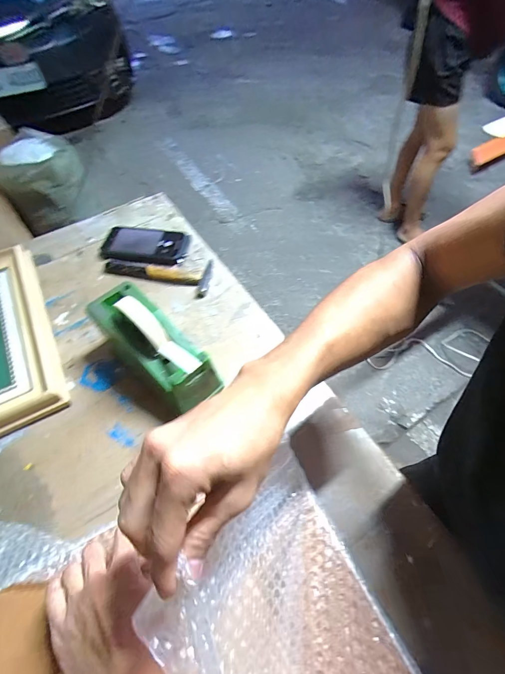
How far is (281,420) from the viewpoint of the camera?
210 mm

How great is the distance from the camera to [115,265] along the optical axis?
633 mm

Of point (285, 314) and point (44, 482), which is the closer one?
point (44, 482)

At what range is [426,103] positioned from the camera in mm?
1274

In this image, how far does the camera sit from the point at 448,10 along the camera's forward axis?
108.9 cm

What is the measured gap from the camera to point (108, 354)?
52.8 centimetres

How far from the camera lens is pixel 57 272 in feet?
2.087

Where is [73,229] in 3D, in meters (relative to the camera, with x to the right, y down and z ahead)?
(-0.375, -0.224, 0.691)

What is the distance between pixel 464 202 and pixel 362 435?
6.603 feet

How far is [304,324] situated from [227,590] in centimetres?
20.4

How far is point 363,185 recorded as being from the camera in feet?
7.061

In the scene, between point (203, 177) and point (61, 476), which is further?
point (203, 177)

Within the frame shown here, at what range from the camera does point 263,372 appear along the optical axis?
231 mm

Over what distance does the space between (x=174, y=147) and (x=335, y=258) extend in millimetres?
1594

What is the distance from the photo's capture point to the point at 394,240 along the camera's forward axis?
6.115 feet

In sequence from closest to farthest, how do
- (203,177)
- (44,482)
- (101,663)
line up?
1. (101,663)
2. (44,482)
3. (203,177)

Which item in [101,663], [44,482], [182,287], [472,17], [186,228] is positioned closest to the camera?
[101,663]

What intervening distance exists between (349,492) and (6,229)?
1.505 m

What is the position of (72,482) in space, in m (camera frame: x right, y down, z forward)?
(-0.229, 0.185, 0.418)

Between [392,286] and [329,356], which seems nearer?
[329,356]

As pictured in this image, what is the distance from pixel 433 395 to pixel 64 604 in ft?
4.537

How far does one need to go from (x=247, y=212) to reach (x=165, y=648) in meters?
2.061

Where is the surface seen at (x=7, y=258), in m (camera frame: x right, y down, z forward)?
(-0.461, -0.148, 0.621)
